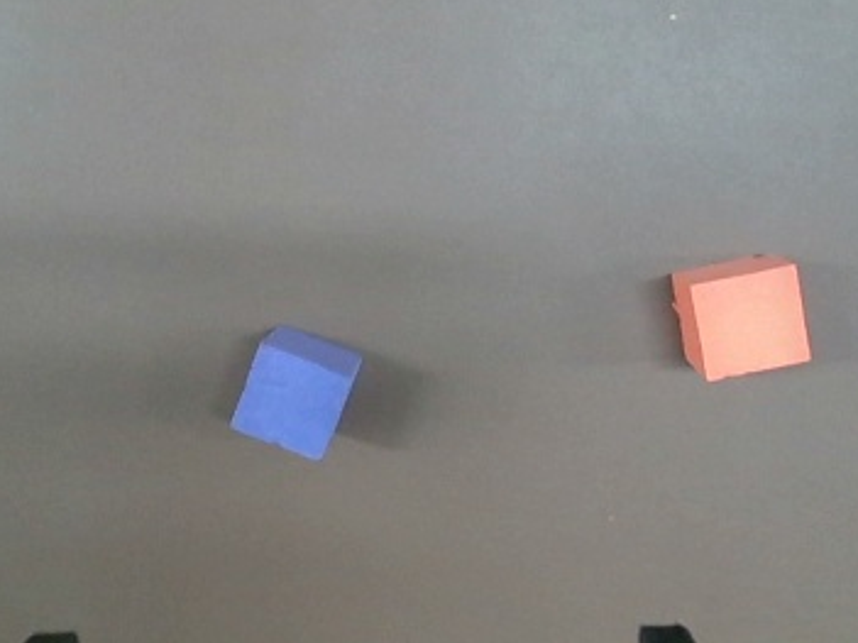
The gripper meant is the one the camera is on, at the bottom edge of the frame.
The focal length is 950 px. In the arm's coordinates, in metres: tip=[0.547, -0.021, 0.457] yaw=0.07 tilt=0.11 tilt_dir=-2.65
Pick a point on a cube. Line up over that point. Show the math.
Cube: at (304, 372)
Spot straight below the gripper: (473, 274)
Gap right in the image ~ -0.101 m
Gap up in the image ~ -0.052 m
Image right, in the arm's axes = (cos(yaw), sin(yaw)) = (cos(0.07), sin(0.07)) = (0.998, 0.070)
Image up, in the arm's axes = (-sin(yaw), cos(yaw)) = (-0.070, 0.998)
Move = gap right * image right + gap up * image up = -0.101 * (0.998, 0.070) + (-0.052) * (-0.070, 0.998) = (-0.097, -0.059) m
Goal = tip + move = (0.547, -0.021) + (-0.097, -0.059) = (0.450, -0.080) m
Distance to move = sqrt((-0.097)**2 + (-0.059)**2) = 0.114 m
Lined up before the move (within 0.02 m)? 0.114 >= 0.02, so no
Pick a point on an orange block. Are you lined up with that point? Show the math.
Orange block: at (739, 306)
Spot straight below the gripper: (473, 274)
Gap right in the image ~ 0.158 m
Gap up in the image ~ -0.012 m
Image right, in the arm's axes = (cos(yaw), sin(yaw)) = (cos(0.07), sin(0.07)) = (0.998, 0.070)
Image up, in the arm's axes = (-sin(yaw), cos(yaw)) = (-0.070, 0.998)
Move = gap right * image right + gap up * image up = 0.158 * (0.998, 0.070) + (-0.012) * (-0.070, 0.998) = (0.159, -0.001) m
Goal = tip + move = (0.547, -0.021) + (0.159, -0.001) = (0.706, -0.022) m
Distance to move = sqrt(0.159**2 + (-0.001)**2) = 0.159 m
Lined up (within 0.02 m)? 0.159 >= 0.02, so no
